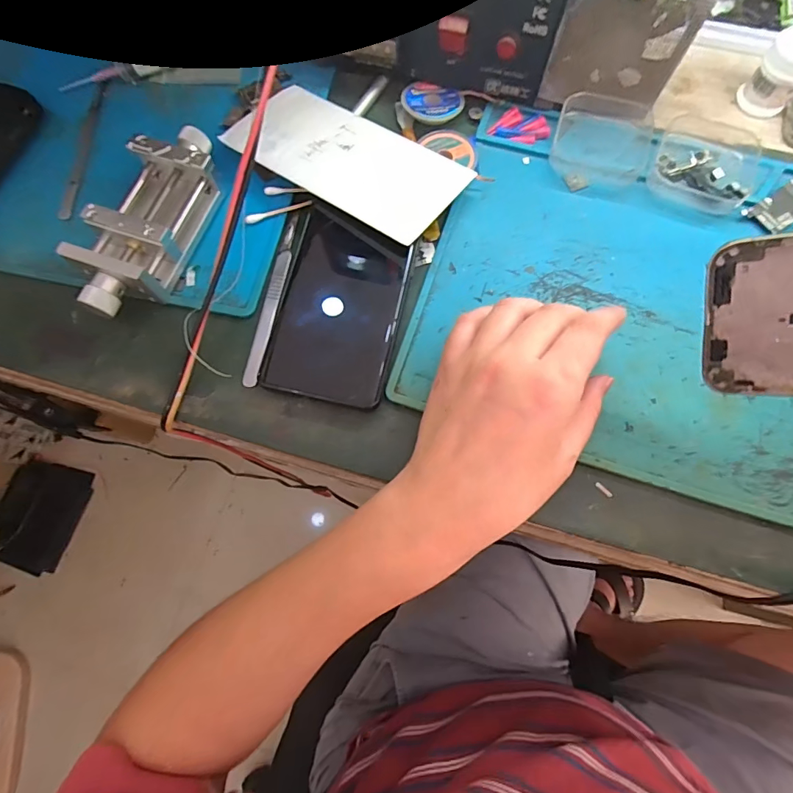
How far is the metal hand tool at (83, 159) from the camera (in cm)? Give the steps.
Opposite edges: (100, 82), (65, 221)
Real span across the view ≈ 10.5 cm
Span in the image = √((100 - 65)² + (221 - 82)²) = 143 px
Focal length ≈ 440 px
Depth = focal length × real span / span in the image = 440 × 10.5 / 143 = 32.3 cm
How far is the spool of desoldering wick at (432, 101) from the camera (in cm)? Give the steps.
Opposite edges: (400, 95), (462, 111)
Real span across the view ≈ 4.7 cm
Span in the image = √((462 - 400)² + (111 - 95)²) = 64 px
Depth = focal length × real span / span in the image = 440 × 4.7 / 64 = 32.3 cm
